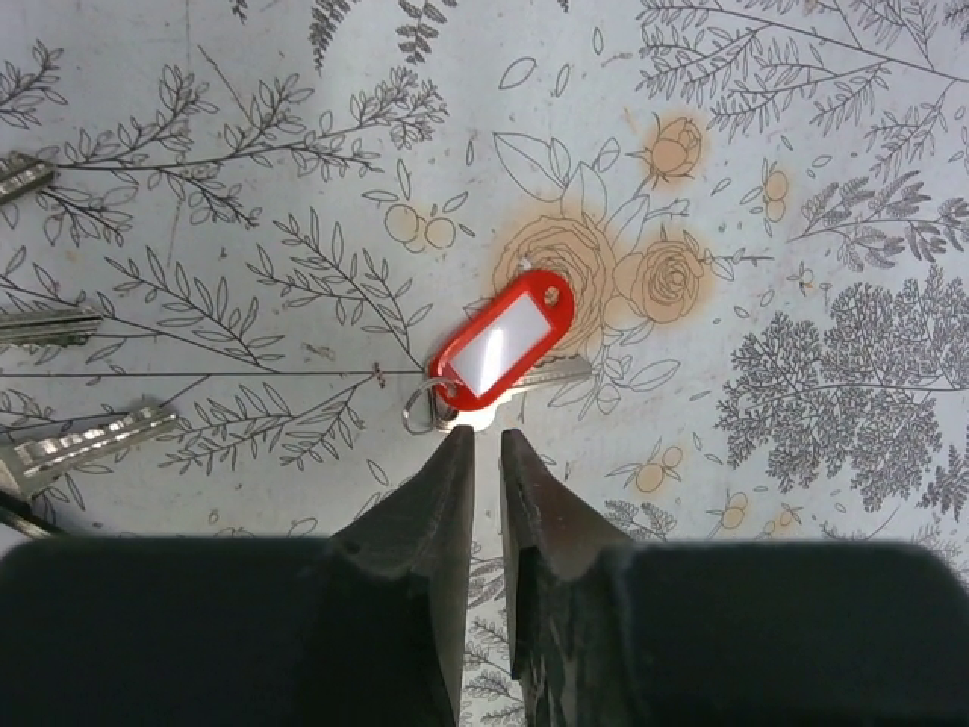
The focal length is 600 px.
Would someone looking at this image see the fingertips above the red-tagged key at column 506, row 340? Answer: no
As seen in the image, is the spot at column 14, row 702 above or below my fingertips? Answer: below
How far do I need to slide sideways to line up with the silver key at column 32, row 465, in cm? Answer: 9.9 to the left
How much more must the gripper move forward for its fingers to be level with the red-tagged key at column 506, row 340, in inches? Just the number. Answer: 1.2
